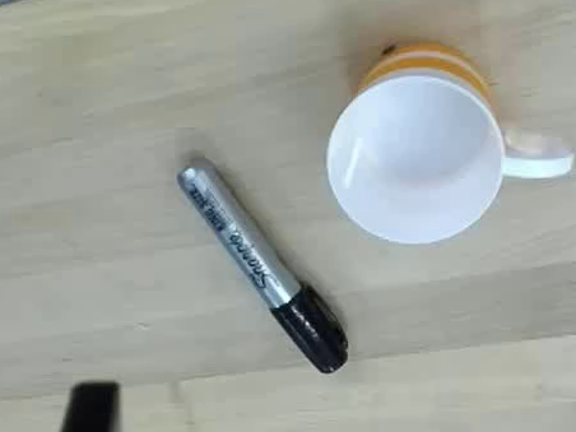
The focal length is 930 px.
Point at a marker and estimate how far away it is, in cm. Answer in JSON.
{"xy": [300, 310], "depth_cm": 50.8}
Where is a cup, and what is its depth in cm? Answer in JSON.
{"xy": [424, 151], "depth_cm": 39.4}
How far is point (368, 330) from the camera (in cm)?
52.6
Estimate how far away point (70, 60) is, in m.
0.495
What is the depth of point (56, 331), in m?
0.581
